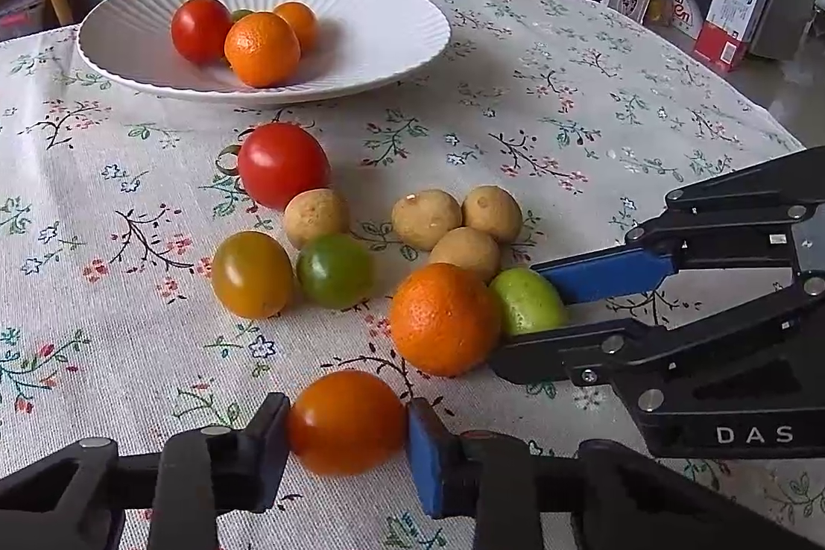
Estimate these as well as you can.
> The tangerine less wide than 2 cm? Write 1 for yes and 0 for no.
0
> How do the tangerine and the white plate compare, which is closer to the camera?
The tangerine.
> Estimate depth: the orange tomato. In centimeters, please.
Approximately 13.5 cm.
